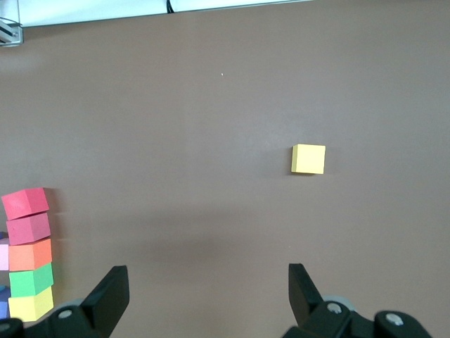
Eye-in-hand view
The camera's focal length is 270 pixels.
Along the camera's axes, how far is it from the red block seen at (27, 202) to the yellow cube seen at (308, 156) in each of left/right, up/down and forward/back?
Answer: right: 65.0 cm / up: 10.6 cm / back: 3.3 cm
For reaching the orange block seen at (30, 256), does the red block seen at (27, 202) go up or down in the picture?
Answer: down
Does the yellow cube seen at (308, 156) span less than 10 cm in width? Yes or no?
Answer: yes
